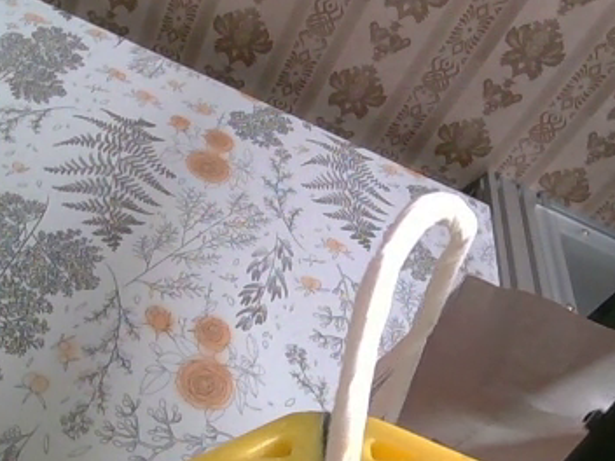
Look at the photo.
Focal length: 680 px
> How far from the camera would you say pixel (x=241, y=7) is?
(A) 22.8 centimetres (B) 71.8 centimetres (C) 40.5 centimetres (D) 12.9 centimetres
B
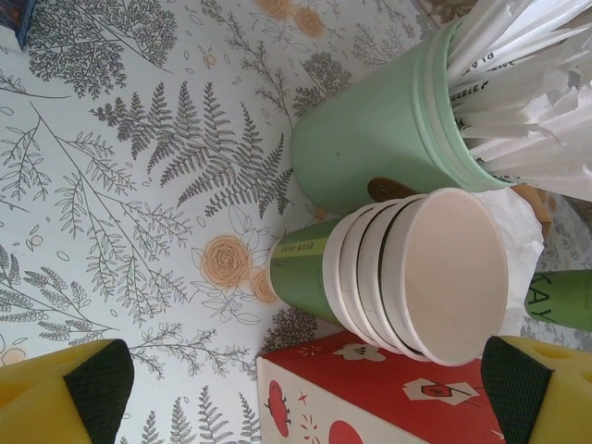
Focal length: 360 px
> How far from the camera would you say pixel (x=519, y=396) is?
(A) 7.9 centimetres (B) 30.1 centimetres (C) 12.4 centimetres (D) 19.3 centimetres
A
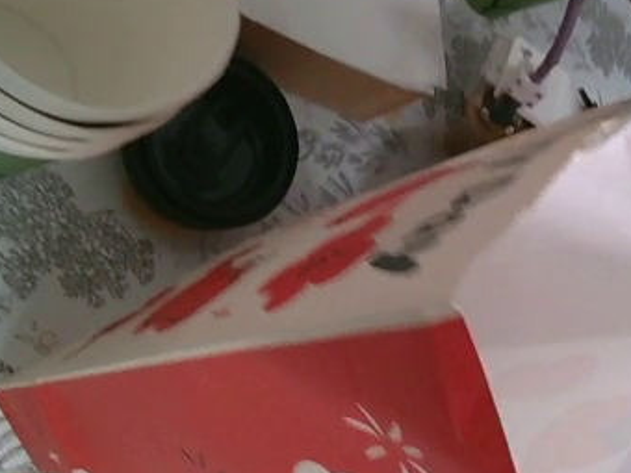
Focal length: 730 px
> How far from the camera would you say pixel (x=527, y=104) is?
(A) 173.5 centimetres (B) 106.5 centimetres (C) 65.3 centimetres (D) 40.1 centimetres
D
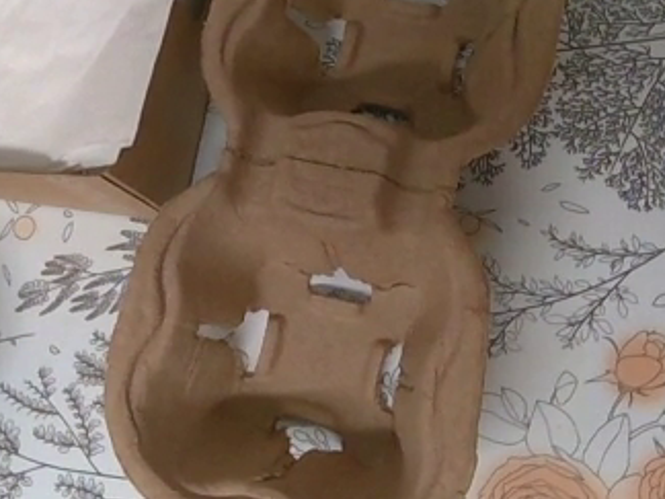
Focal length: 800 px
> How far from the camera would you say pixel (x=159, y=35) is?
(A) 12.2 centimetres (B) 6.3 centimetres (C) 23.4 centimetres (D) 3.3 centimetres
C
